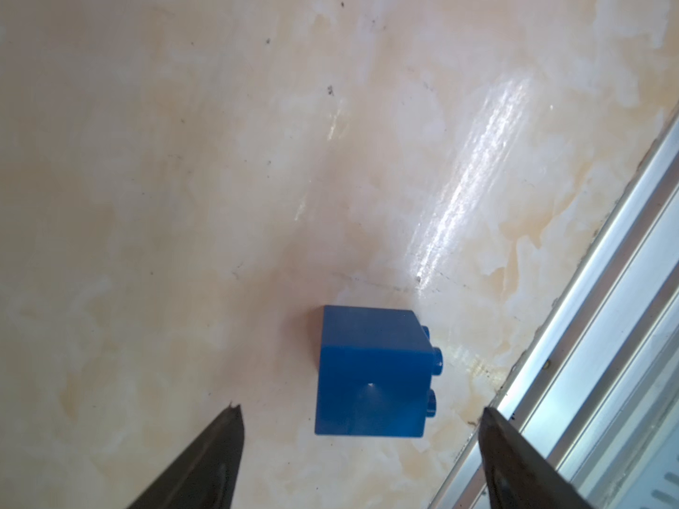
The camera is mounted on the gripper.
Please give distance of the aluminium rail seen at (648, 308) from the point at (334, 415). (Unit: cm) Answer in JSON. -> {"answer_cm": 14.8}
Please give distance of the point at (277, 102) from the lone blue brick seen at (370, 371). (Unit: cm) Answer in JSON. -> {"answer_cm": 9.5}
Please give distance of the point at (151, 166) from the point at (582, 418). (Unit: cm) Answer in JSON. -> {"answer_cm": 21.7}
Please give distance of the point at (378, 195) from the point at (513, 42). (Unit: cm) Answer in JSON. -> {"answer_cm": 7.3}
